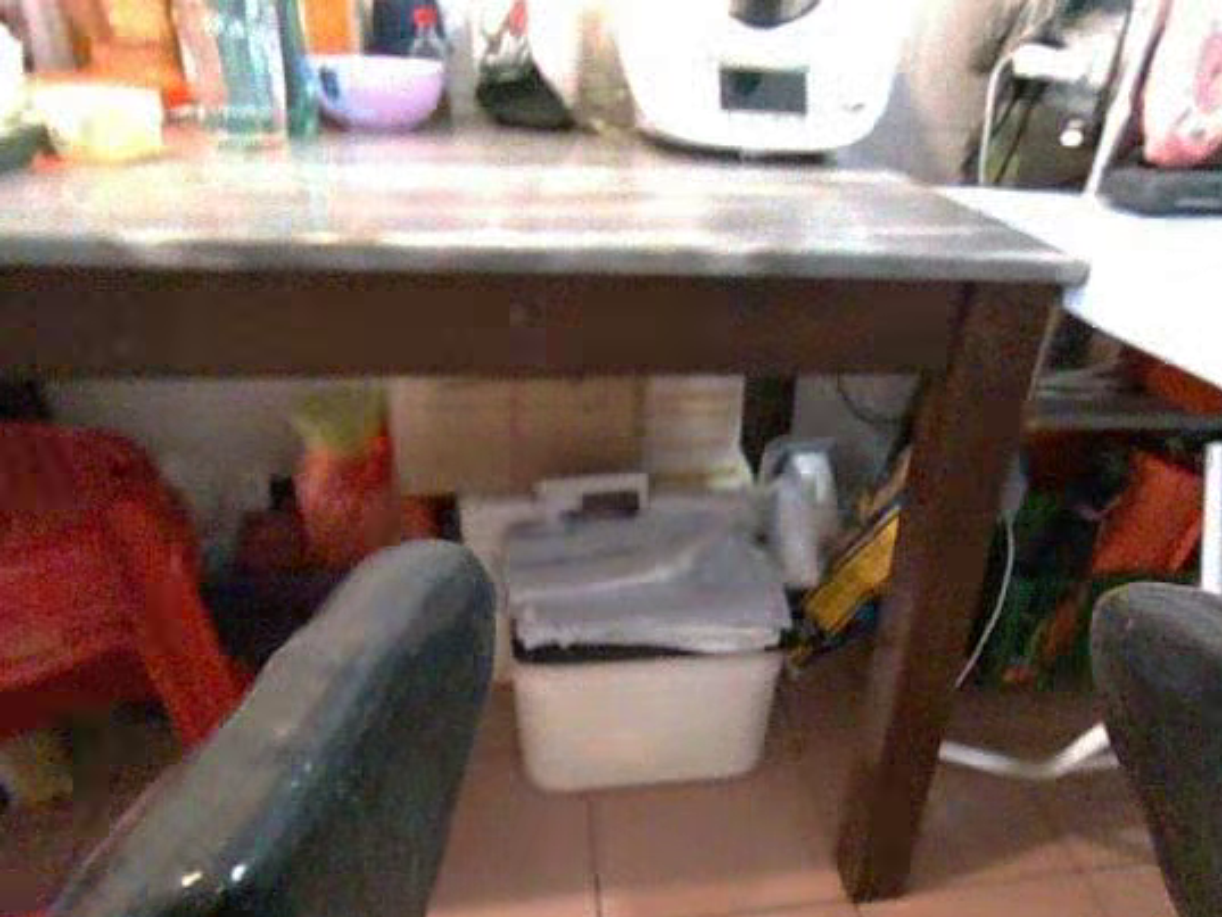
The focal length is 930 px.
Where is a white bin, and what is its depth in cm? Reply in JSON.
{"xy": [654, 717], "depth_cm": 102.8}
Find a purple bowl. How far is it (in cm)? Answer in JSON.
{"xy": [367, 92], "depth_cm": 87.2}
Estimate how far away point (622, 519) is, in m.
1.097
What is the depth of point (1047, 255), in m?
0.625
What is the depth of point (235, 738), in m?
0.064
